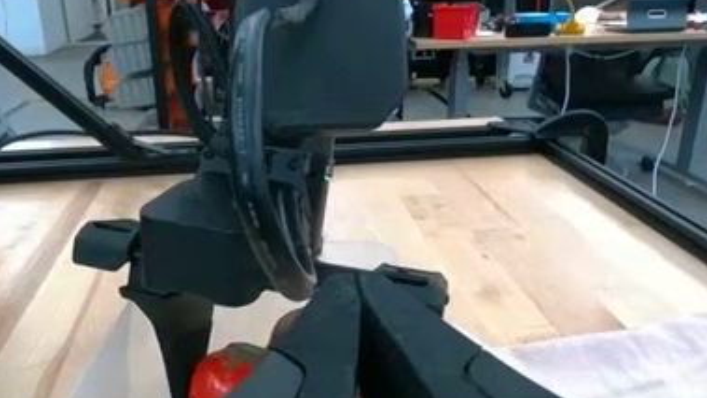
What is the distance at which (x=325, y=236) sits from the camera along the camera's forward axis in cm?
55.7

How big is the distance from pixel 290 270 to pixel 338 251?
32.5cm

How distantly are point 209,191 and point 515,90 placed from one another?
149.31 inches

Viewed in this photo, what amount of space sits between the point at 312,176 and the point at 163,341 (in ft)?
0.37

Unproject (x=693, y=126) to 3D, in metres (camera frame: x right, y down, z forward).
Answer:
(1.618, -0.350, 3.046)

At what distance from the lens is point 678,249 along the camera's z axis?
53.4 centimetres

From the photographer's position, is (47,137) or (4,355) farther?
(47,137)

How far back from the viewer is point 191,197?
0.24 metres

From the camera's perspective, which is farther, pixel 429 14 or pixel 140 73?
pixel 140 73

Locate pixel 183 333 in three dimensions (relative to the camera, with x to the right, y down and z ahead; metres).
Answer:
(-0.085, 0.067, 0.293)

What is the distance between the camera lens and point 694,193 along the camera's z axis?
2960 millimetres

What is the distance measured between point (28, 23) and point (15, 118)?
5.607 ft

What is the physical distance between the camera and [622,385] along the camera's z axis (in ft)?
1.15

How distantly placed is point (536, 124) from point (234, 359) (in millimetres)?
619

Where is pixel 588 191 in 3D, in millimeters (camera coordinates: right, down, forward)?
(244, -8, 658)

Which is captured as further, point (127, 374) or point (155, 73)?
point (155, 73)

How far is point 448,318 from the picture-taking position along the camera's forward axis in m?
0.43

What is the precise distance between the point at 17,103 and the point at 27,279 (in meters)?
3.36

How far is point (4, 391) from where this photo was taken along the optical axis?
1.148ft

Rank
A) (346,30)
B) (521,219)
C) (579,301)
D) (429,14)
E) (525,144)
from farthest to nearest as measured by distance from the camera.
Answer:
1. (429,14)
2. (525,144)
3. (521,219)
4. (579,301)
5. (346,30)

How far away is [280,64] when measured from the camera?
7.83 inches

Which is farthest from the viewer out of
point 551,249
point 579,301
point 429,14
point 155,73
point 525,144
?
point 155,73

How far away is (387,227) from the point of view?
0.58m
